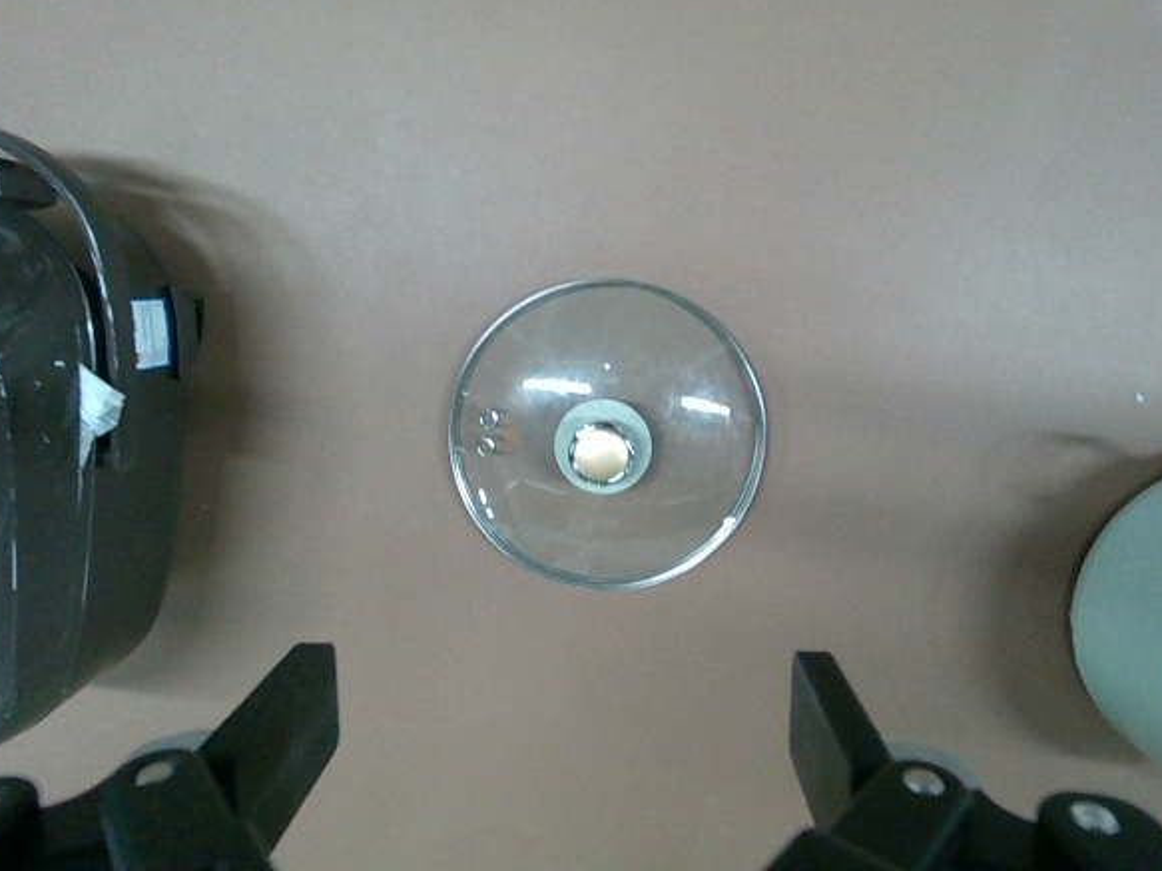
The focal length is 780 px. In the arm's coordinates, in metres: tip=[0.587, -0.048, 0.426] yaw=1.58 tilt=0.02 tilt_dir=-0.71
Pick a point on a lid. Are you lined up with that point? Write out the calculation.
Lid: pixel (610, 423)
Where the gripper would land: (608, 432)
Gap right in the image: about 0.001 m
Gap up in the image: about 0.005 m
Image right, in the arm's axes = (cos(yaw), sin(yaw)) = (cos(1.58), sin(1.58)) = (-0.009, 1.000)
Image up, in the arm's axes = (-sin(yaw), cos(yaw)) = (-1.000, -0.009)
Move = gap right * image right + gap up * image up = 0.001 * (-0.009, 1.000) + 0.005 * (-1.000, -0.009) = (-0.005, 0.001) m
Goal = tip + move = (0.587, -0.048) + (-0.005, 0.001) = (0.582, -0.047) m
Distance to move = sqrt((-0.005)^2 + 0.001^2) = 0.005 m
Lined up (within 0.02 m)? 0.005 < 0.02, so yes
